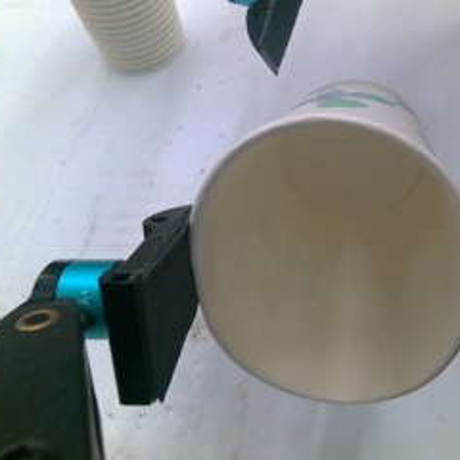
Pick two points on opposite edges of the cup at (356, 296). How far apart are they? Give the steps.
Real size ~ 6.4 cm
Endpoints: (258, 131), (411, 390)
Size in the image = sqrt((411 - 258)**2 + (390 - 131)**2) = 301 px
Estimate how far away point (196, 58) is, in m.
0.339
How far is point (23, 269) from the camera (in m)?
0.260
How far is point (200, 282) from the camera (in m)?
0.096
